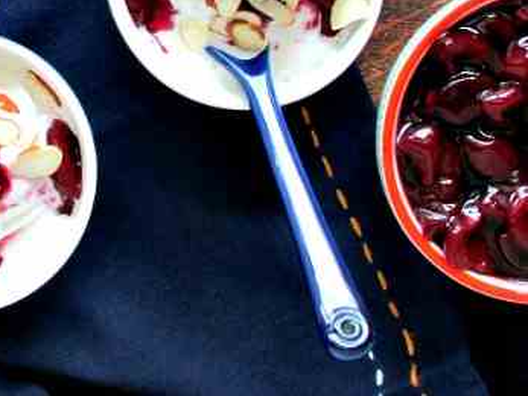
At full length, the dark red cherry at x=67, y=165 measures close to 0.03 meters.
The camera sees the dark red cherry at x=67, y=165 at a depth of 0.68 meters.
